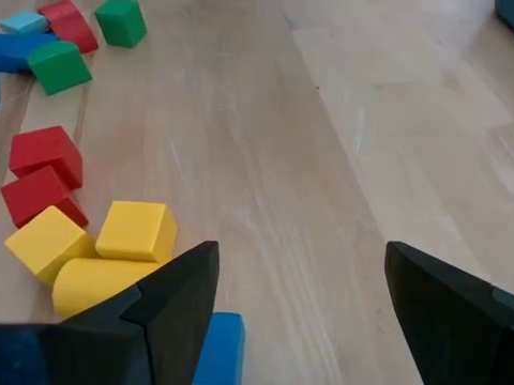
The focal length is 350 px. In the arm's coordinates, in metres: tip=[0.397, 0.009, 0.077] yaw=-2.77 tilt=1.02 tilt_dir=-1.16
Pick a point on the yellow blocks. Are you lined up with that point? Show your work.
Yellow blocks: pixel (137, 229)
Spot straight below the gripper: (302, 332)
Error right in the image ~ -0.082 m
Error up in the image ~ 0.043 m
Image right, in the arm's axes = (cos(yaw), sin(yaw)) = (cos(-2.77), sin(-2.77)) = (-0.932, -0.363)
Image up, in the arm's axes = (-sin(yaw), cos(yaw)) = (0.363, -0.932)
Move = error right * image right + error up * image up = -0.082 * (-0.932, -0.363) + 0.043 * (0.363, -0.932) = (0.092, -0.010) m
Target = tip + move = (0.397, 0.009) + (0.092, -0.010) = (0.489, -0.001) m
Length of the move = sqrt(0.092**2 + (-0.010)**2) = 0.093 m
Lined up (within 0.02 m)? 0.093 >= 0.02, so no
